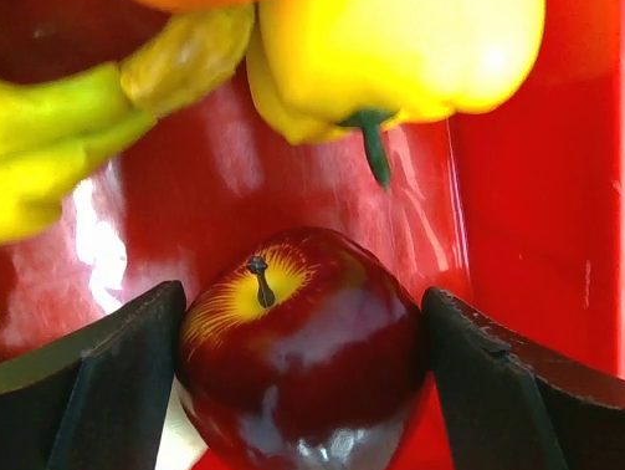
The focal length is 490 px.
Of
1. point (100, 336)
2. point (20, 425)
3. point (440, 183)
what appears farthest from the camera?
point (440, 183)

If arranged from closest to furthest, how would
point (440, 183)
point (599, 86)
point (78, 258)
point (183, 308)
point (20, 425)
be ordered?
point (20, 425) < point (599, 86) < point (183, 308) < point (78, 258) < point (440, 183)

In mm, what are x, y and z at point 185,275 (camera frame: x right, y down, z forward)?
(-47, 15, 179)

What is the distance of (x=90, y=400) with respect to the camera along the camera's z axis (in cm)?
8.3

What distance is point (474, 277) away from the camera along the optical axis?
8.18 inches

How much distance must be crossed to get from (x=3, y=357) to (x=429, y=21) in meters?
0.173

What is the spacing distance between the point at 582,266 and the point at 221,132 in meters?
0.123

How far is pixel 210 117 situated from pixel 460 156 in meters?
0.095

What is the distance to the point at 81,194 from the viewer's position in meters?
0.162

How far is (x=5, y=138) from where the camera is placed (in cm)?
10.8

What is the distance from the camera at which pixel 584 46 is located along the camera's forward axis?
0.394 feet

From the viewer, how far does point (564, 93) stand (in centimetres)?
13.1

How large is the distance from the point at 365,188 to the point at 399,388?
85 mm

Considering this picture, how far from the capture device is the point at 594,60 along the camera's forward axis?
119 millimetres

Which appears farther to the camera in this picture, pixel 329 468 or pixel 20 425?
pixel 329 468

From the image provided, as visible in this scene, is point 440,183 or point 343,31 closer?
point 343,31

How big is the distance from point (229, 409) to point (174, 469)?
6.0 cm

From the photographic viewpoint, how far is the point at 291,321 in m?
0.117

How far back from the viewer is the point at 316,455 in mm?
114

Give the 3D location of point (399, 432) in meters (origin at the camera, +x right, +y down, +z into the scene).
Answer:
(0.022, 0.051, 0.124)

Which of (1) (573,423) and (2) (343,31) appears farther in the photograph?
(2) (343,31)

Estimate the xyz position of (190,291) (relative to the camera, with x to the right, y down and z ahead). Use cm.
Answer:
(-4.5, 2.1, 18.1)

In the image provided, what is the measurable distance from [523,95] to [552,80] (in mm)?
13
